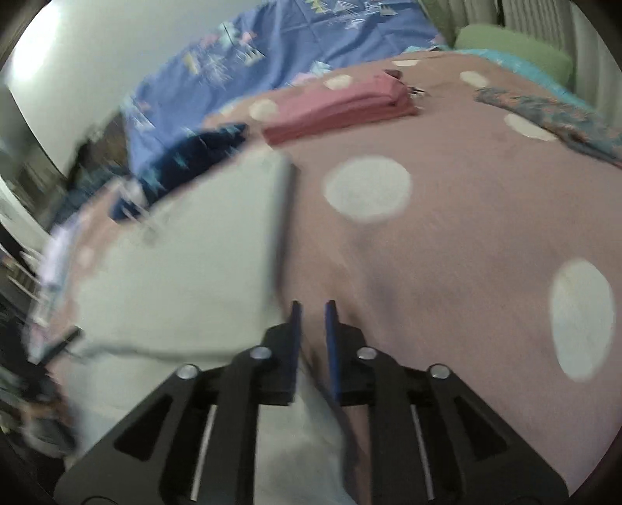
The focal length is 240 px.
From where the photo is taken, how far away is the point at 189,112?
0.82 metres

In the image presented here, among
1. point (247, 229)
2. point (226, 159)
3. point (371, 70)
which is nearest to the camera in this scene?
point (247, 229)

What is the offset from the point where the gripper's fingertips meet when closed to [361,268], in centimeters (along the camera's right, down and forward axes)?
(2.9, -2.3, 0.9)

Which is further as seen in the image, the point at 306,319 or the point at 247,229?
the point at 247,229

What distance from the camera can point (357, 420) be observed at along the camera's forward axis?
88mm

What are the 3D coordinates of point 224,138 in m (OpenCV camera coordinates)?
(-0.163, -0.205, 0.401)

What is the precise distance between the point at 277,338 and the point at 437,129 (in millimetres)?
237

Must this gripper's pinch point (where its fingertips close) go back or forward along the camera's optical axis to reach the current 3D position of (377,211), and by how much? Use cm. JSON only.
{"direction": "forward", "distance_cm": 3.0}

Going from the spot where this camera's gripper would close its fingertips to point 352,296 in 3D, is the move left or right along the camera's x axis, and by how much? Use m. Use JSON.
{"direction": "right", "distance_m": 0.022}

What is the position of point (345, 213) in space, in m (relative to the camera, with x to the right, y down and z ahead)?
(0.025, -0.023, 0.168)

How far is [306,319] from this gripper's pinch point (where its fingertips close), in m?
0.006

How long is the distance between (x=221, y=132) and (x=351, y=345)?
0.45 meters

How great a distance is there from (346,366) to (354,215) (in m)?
0.11

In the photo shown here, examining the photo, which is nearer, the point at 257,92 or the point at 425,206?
the point at 425,206

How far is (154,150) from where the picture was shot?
82.1 centimetres

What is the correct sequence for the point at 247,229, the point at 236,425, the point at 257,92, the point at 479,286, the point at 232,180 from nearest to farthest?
the point at 236,425, the point at 479,286, the point at 247,229, the point at 232,180, the point at 257,92

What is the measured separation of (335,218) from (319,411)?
12.4 centimetres

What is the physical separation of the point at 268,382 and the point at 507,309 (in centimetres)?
12.0

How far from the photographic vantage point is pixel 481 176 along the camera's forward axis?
0.14 metres

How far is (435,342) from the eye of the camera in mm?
100

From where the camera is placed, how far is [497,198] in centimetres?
12.7

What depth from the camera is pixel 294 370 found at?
0.229 feet

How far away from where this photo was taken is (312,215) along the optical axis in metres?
0.18

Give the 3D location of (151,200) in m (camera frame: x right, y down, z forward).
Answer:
(-0.320, -0.092, 0.398)

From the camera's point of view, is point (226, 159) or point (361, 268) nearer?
point (361, 268)

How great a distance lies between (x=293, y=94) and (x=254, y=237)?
0.52 metres

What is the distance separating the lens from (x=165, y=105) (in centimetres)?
79.5
